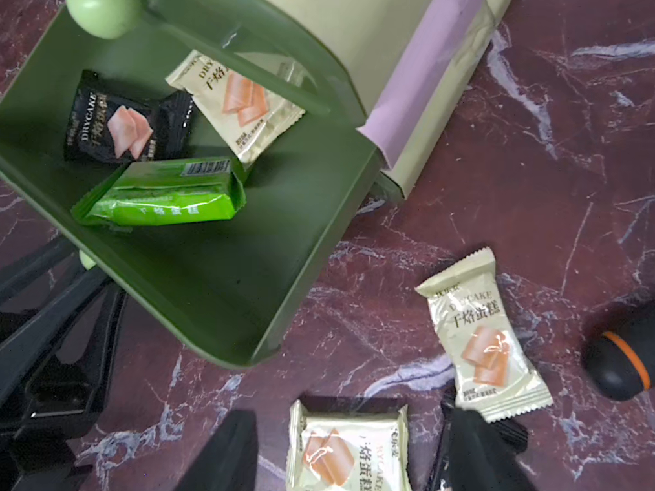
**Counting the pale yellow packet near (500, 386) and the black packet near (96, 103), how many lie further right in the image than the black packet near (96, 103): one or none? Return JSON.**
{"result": "one"}

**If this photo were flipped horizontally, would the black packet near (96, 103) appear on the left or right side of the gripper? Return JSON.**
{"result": "right"}

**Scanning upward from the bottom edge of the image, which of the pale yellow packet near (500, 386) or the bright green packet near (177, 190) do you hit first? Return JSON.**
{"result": "the pale yellow packet"}

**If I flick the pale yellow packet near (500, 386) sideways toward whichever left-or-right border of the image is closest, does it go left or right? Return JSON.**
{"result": "right"}

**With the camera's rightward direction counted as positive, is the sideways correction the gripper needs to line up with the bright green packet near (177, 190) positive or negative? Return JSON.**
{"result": "negative"}

